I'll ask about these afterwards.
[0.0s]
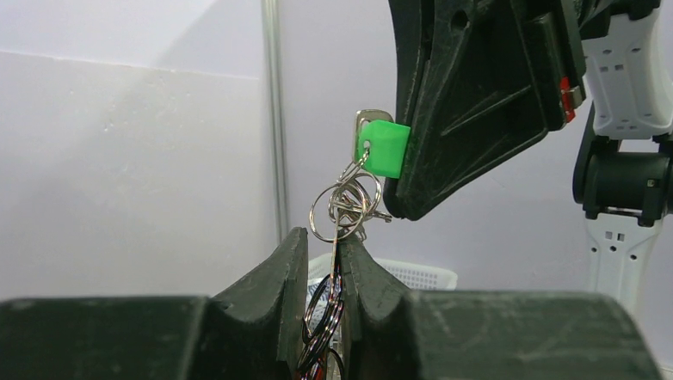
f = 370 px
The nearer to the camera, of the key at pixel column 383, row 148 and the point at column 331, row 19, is the key at pixel column 383, row 148.
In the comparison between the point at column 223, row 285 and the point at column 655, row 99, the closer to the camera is the point at column 655, row 99.
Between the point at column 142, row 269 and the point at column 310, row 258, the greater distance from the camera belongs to the point at column 310, row 258.
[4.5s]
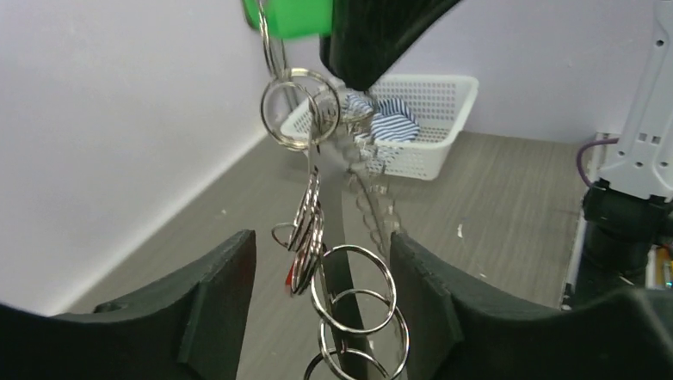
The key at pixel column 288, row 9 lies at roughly 9 cm from the camera.
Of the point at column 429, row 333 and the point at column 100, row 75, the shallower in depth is the point at column 429, row 333.
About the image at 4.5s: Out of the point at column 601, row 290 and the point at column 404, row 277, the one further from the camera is the point at column 601, row 290.
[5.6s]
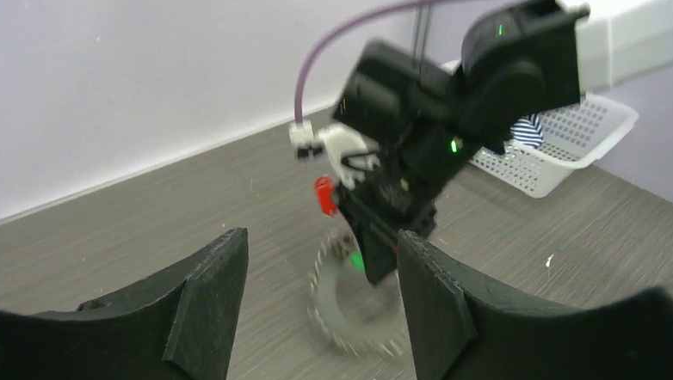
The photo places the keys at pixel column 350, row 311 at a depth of 47 cm.
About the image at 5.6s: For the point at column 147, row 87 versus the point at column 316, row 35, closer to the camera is the point at column 147, row 87.
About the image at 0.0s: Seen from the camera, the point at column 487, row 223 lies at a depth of 79 cm.
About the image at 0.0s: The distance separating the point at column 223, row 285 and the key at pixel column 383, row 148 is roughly 88 cm.
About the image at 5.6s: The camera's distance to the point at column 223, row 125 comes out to 76 cm.
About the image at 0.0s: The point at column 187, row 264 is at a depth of 84 cm.
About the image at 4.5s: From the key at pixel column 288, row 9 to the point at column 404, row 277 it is 8 cm.
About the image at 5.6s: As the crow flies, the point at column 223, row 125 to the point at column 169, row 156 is 12 cm.
